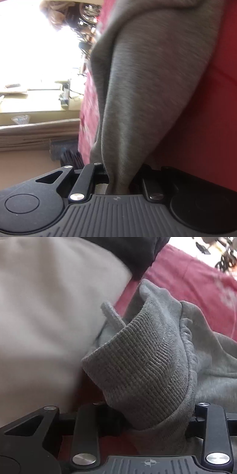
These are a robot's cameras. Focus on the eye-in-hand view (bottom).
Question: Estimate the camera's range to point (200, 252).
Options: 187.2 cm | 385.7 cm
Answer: 187.2 cm

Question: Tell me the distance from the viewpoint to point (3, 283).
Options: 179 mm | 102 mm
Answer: 179 mm

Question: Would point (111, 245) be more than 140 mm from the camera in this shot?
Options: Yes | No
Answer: Yes

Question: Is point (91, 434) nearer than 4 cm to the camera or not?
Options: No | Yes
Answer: No

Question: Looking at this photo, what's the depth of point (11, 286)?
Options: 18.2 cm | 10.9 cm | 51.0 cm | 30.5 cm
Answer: 18.2 cm

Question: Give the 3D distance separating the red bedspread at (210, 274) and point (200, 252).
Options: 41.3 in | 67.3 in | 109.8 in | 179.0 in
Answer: 67.3 in

